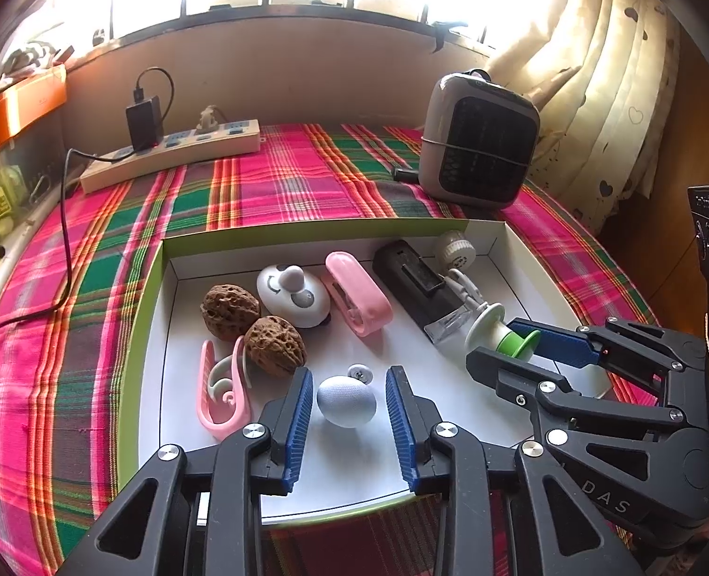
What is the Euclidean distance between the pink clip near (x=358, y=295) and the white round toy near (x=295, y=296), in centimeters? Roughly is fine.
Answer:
3 cm
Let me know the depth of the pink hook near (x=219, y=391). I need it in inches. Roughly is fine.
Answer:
4 in
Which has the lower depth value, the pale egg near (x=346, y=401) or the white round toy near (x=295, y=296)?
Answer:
the pale egg
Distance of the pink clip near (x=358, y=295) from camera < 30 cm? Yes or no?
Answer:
yes
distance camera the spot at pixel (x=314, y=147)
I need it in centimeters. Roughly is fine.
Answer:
34 cm
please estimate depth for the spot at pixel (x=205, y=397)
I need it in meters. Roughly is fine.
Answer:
0.11 m
